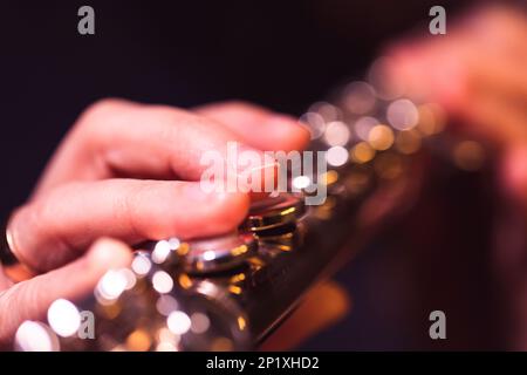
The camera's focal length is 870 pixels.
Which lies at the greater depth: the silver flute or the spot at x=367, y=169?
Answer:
the spot at x=367, y=169
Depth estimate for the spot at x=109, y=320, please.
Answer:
8.8 inches
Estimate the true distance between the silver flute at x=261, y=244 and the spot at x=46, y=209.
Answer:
2.6 inches
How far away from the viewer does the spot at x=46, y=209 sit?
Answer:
10.2 inches
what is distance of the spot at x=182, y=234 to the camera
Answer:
9.5 inches
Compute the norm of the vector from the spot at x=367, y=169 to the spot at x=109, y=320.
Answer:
6.2 inches
